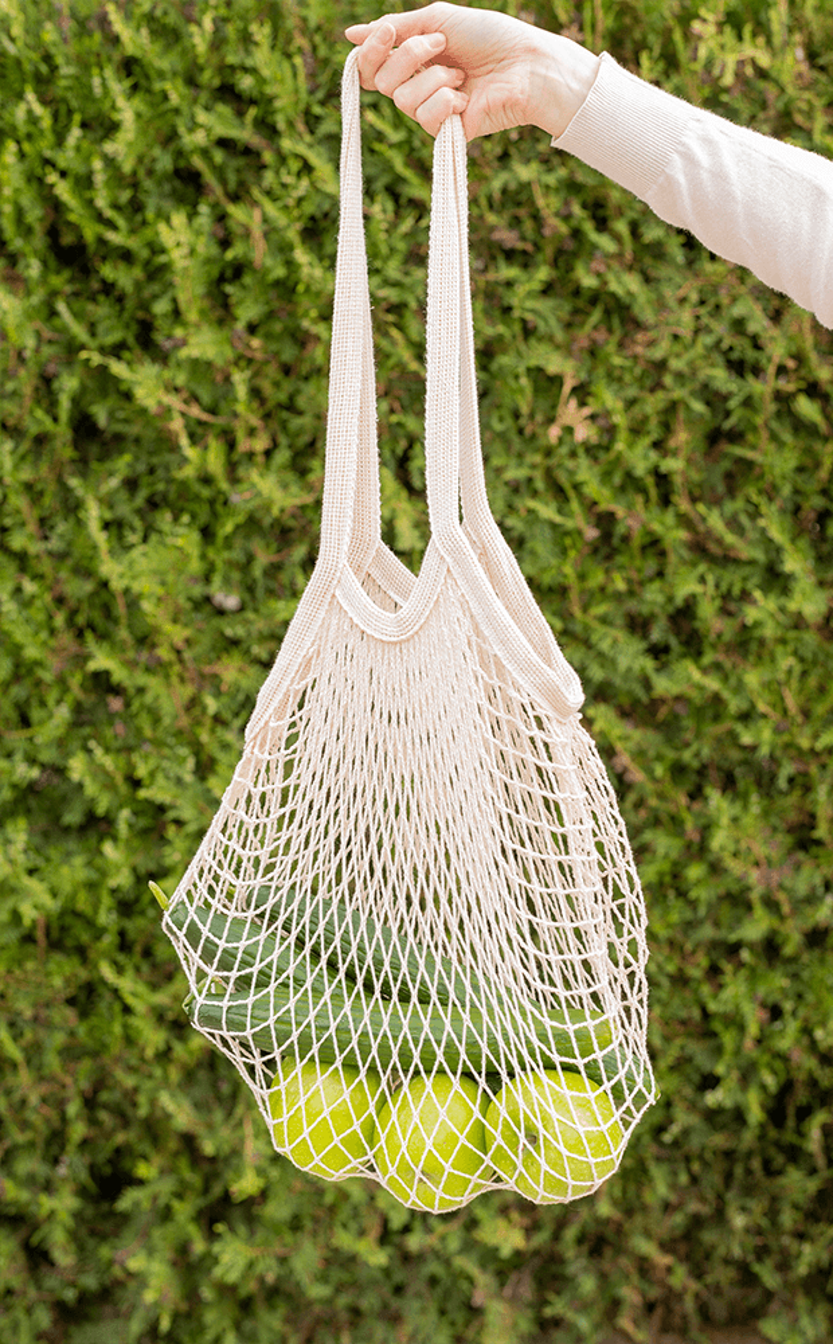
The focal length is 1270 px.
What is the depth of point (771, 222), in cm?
75.5
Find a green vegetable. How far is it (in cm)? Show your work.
Position in the image: (392, 1030)
Endpoints: (187, 1010), (606, 1054)
Apparent size = sqrt((606 - 187)^2 + (1054 - 1010)^2) = 421 px
Real size ≈ 24.4 cm
Depth = focal length * real size / apparent size = 1270 * 24.4 / 421 = 73.6 cm
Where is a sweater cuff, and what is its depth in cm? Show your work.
Position in the image: (626, 128)
Endpoints: (599, 58), (656, 182)
Apparent size = sqrt((656 - 599)^2 + (182 - 58)^2) = 136 px
Real size ≈ 8.2 cm
Depth = focal length * real size / apparent size = 1270 * 8.2 / 136 = 76.6 cm
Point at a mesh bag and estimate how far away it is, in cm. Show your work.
Position in the image: (422, 823)
Endpoints: (349, 57), (446, 1210)
Apparent size = sqrt((446 - 349)^2 + (1210 - 57)^2) = 1157 px
Real size ≈ 69.3 cm
Depth = focal length * real size / apparent size = 1270 * 69.3 / 1157 = 76.1 cm
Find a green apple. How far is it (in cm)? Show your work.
Position in the image: (433, 1141)
Endpoints: (419, 1207), (446, 1074)
Apparent size = sqrt((446 - 419)^2 + (1207 - 1074)^2) = 136 px
Real size ≈ 7.6 cm
Depth = focal length * real size / apparent size = 1270 * 7.6 / 136 = 71.0 cm
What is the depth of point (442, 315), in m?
0.75
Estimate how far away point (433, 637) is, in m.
0.76
